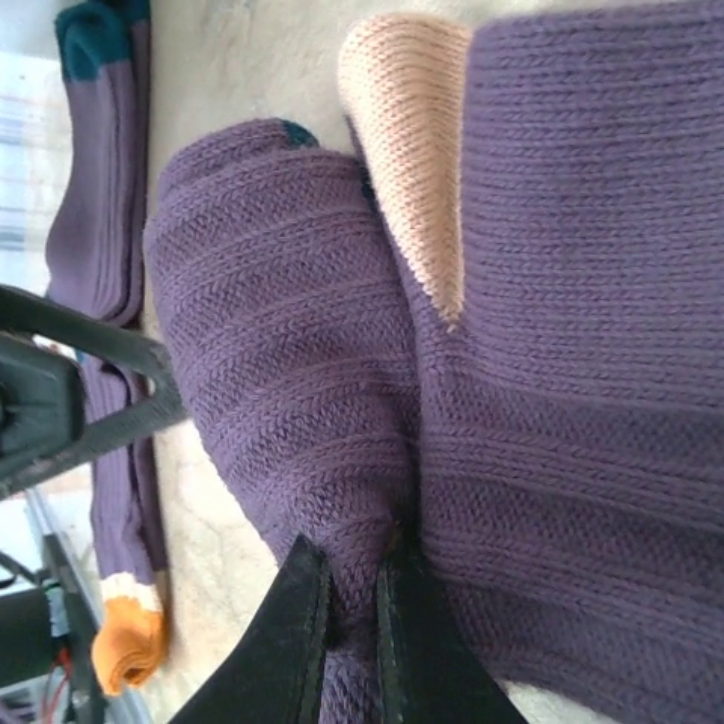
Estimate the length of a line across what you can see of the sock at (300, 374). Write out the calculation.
Real size ≈ 7.9 cm
Endpoints: (229, 131), (375, 627)
Size in the image = √((375 - 229)² + (627 - 131)²) = 517 px
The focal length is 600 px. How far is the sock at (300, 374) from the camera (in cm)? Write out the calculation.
Depth = focal length × real size / size in the image = 600 × 7.9 / 517 = 9.2 cm
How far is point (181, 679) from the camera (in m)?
0.247
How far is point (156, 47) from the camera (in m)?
0.241
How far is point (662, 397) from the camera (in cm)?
6.8
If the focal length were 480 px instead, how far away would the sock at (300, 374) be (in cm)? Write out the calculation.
Depth = focal length × real size / size in the image = 480 × 7.9 / 517 = 7.3 cm
